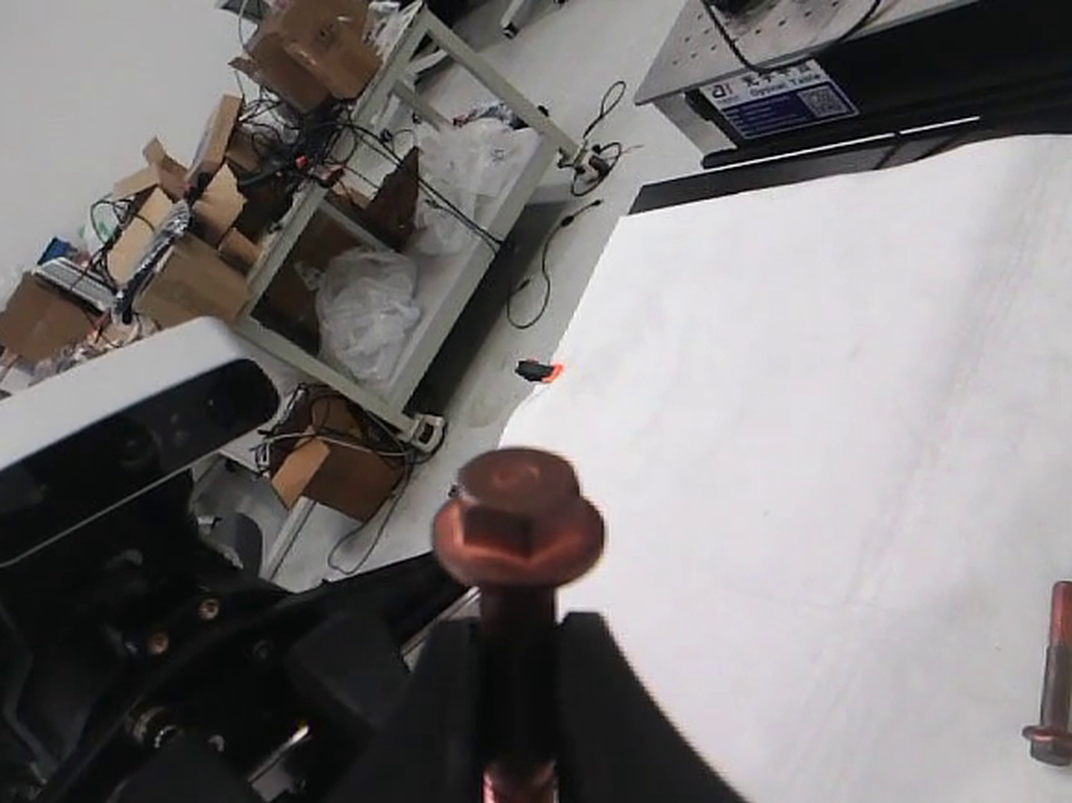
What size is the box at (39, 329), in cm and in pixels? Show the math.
Real span ~ 23.2 cm
Edge pixels: (21, 357), (63, 294)
Apparent span = sqrt((63 - 21)**2 + (357 - 294)**2) = 76 px
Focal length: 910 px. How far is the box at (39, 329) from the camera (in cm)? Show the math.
Distance = focal length * real span / apparent span = 910 * 23.2 / 76 = 277.8 cm
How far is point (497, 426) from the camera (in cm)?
235.5
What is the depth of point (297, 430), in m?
2.59
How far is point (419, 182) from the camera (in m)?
2.71
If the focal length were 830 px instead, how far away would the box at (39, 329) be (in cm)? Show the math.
Distance = focal length * real span / apparent span = 830 * 23.2 / 76 = 253.4 cm
